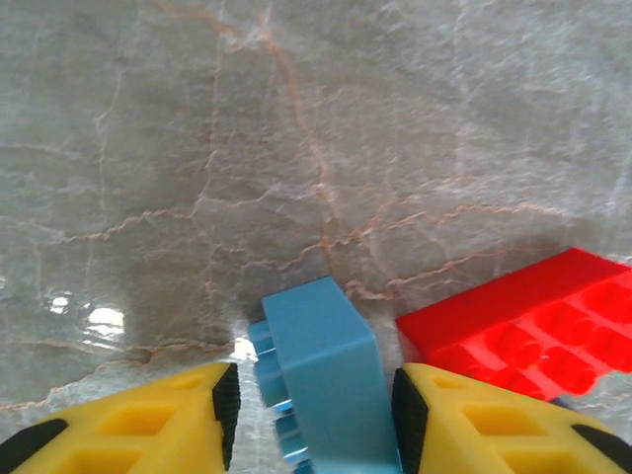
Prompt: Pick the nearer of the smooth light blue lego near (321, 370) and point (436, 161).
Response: smooth light blue lego near (321, 370)

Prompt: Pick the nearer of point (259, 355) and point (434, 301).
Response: point (259, 355)

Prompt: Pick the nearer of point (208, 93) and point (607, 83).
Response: point (208, 93)

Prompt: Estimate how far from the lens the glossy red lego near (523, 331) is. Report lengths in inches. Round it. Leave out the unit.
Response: 4

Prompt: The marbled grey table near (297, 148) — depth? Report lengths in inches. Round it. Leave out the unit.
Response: 4

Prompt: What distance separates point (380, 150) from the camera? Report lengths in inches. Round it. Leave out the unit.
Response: 4

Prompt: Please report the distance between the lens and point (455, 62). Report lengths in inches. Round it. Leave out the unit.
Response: 4

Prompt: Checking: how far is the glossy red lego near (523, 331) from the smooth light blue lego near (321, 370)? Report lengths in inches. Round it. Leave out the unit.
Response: 2

